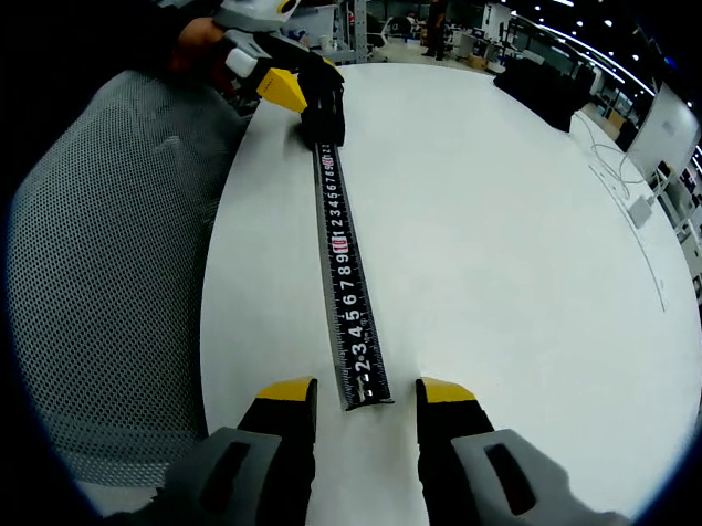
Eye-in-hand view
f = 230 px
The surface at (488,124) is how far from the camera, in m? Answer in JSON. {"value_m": 0.270}
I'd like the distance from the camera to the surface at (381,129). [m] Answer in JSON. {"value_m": 0.253}
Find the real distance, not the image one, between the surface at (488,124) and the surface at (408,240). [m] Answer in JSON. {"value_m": 0.275}
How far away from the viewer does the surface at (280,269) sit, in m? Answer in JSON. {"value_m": 0.171}
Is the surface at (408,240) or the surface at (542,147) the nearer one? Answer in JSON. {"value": "surface at (408,240)"}
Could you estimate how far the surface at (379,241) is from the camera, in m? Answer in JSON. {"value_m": 0.177}
